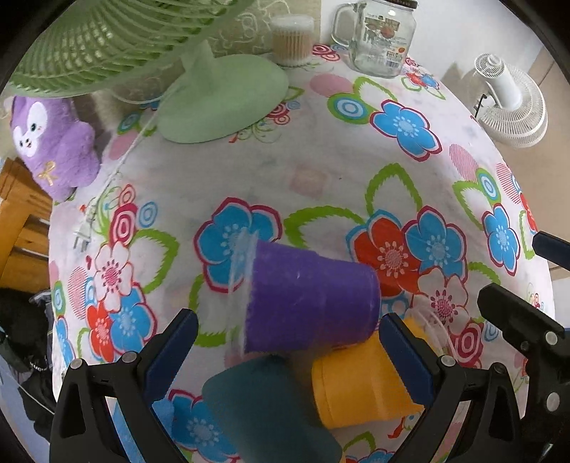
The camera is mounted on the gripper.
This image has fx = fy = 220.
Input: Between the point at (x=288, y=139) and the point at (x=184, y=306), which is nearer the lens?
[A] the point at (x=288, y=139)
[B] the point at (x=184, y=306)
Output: [B] the point at (x=184, y=306)
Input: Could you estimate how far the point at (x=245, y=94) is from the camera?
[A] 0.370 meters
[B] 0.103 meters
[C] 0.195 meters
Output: [C] 0.195 meters
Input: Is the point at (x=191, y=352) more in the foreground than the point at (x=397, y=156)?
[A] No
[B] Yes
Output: [B] Yes
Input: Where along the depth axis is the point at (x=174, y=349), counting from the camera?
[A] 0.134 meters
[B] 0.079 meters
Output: [B] 0.079 meters
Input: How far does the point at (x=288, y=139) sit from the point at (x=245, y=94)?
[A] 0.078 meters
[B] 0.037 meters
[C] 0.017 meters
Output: [A] 0.078 meters
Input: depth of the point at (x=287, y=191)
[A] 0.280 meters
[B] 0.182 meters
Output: [B] 0.182 meters
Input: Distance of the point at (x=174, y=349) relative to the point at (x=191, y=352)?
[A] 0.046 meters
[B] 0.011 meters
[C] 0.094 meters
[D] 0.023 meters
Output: [C] 0.094 meters
